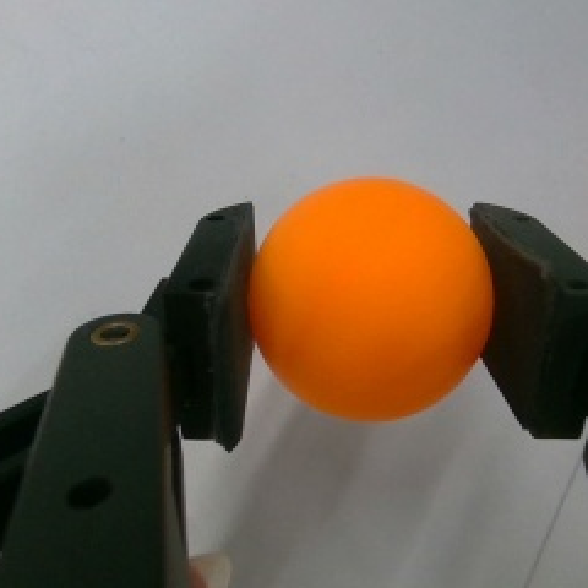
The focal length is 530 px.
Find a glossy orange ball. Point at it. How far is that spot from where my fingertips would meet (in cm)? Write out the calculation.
Where the fingertips would meet: at (351, 271), depth: about 10.8 cm
Glossy orange ball: at (368, 295), depth: about 7.7 cm
Ahead = object depth - fingertip depth = 7.7 - 10.8 = -3.1 cm
Right of the fingertips: about 0.1 cm
Down from the fingertips: about 0.5 cm
Distance = sqrt(ahead^2 + right^2 + down^2) = sqrt((-3.1)^2 + 0.1^2 + 0.5^2) = 3.1 cm
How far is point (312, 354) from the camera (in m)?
0.08
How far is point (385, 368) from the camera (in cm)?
7.8
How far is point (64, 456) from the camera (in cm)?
5.5
